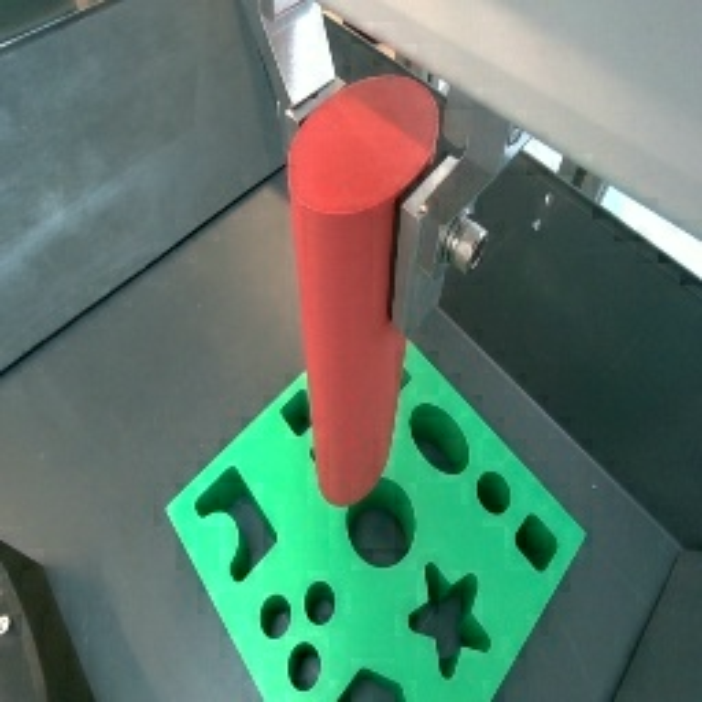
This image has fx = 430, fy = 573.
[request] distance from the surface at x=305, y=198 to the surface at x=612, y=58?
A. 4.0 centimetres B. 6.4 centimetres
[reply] B
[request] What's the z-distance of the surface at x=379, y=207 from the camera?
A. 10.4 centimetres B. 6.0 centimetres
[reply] A
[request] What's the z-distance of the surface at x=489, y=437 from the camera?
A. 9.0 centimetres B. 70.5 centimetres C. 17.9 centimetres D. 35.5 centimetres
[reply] D
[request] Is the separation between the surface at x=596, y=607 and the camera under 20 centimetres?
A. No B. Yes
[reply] A
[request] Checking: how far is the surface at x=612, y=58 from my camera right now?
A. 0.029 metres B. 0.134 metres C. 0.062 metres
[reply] C
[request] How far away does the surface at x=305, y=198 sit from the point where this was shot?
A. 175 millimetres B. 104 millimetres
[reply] B
